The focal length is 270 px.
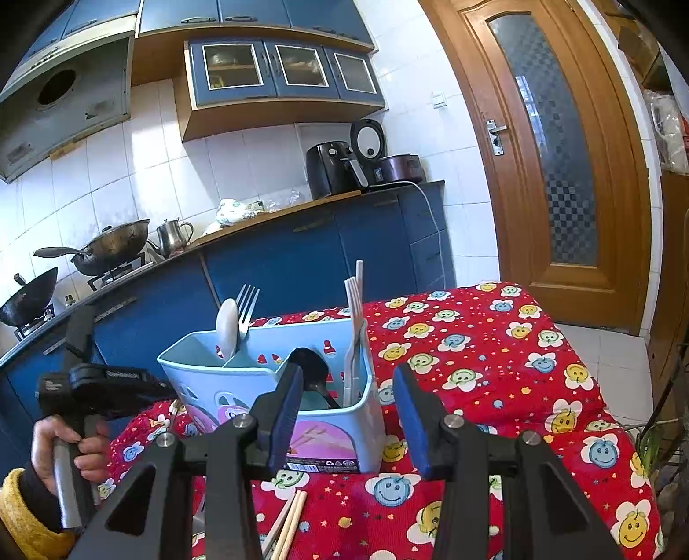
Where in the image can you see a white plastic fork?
(353,305)

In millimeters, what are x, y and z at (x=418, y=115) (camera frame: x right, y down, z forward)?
(409, -939, 1282)

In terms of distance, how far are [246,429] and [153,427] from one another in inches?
13.49

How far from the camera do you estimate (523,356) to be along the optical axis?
0.758 feet

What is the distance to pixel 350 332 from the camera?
0.20m

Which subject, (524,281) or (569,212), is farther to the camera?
(524,281)

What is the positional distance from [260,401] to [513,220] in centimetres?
137.2

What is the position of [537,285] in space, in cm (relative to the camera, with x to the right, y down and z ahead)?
(96.3, 0.8, 110.0)

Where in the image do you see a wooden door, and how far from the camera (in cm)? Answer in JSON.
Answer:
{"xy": [561, 173], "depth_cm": 84.7}

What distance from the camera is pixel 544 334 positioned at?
9.87 inches

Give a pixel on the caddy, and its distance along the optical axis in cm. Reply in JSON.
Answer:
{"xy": [200, 383], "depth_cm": 17.6}

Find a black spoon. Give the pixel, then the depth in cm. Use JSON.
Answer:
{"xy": [308, 361], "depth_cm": 20.6}

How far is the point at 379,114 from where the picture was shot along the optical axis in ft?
4.77

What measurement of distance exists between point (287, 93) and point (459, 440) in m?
1.30

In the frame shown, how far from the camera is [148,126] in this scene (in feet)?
2.81

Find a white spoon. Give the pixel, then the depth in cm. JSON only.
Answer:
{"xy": [226, 327], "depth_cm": 22.4}

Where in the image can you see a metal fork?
(247, 305)

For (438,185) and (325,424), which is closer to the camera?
(325,424)

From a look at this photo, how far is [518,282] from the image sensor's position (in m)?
1.19

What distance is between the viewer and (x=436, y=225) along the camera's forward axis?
135.1cm

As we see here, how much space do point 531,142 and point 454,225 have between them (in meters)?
0.66

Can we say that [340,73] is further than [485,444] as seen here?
Yes

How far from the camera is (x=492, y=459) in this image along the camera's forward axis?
58 mm
